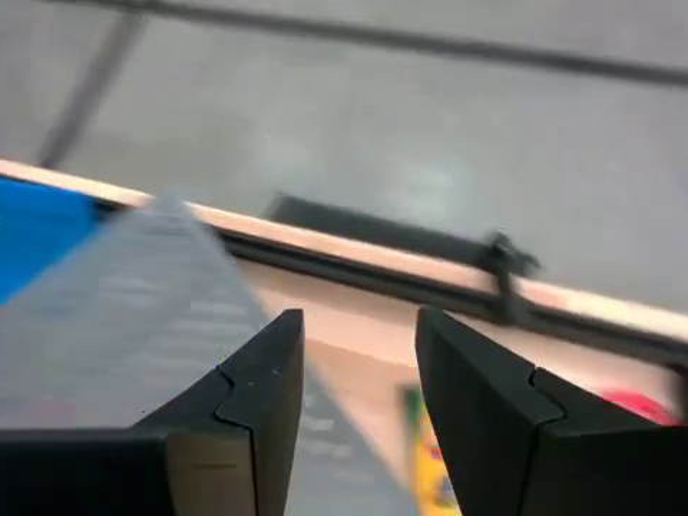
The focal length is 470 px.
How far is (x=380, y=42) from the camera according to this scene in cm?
157.1

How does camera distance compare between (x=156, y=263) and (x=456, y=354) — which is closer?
(x=456, y=354)

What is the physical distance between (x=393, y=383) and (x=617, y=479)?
35.0 cm

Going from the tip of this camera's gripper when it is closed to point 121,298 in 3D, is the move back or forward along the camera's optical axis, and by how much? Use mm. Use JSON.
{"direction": "forward", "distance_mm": 177}

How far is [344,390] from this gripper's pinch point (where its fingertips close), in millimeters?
293

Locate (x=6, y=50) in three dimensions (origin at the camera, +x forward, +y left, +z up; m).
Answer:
(1.698, 1.280, 0.786)

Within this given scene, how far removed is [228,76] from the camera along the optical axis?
1552mm

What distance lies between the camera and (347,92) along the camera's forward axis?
4.887 feet

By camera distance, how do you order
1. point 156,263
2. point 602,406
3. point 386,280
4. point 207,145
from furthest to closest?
point 207,145 → point 386,280 → point 156,263 → point 602,406

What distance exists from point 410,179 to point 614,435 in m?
1.34

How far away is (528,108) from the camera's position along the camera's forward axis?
144.3cm

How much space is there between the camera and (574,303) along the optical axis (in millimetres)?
401

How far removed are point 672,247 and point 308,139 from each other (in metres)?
1.04

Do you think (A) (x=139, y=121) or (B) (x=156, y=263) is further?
(A) (x=139, y=121)

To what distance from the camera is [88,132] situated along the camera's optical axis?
1.52 metres

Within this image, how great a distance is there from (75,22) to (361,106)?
119.5 centimetres

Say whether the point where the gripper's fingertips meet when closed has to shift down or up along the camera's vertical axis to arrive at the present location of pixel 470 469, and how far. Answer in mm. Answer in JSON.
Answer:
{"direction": "down", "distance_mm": 18}

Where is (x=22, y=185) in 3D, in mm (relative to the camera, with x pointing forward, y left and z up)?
(431, 308, 69)

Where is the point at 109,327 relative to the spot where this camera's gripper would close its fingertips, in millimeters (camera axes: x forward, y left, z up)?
(175, 152, -25)

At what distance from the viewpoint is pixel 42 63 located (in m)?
1.66

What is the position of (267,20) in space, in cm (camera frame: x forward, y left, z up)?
(164.4, 27.4, 84.5)

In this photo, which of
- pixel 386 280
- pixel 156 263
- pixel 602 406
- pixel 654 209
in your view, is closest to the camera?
pixel 602 406

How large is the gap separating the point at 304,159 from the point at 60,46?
3.604 ft

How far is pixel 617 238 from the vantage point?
1.27 meters

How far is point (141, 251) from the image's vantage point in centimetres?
30.1

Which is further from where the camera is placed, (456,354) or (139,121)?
(139,121)

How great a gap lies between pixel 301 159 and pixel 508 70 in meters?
0.72
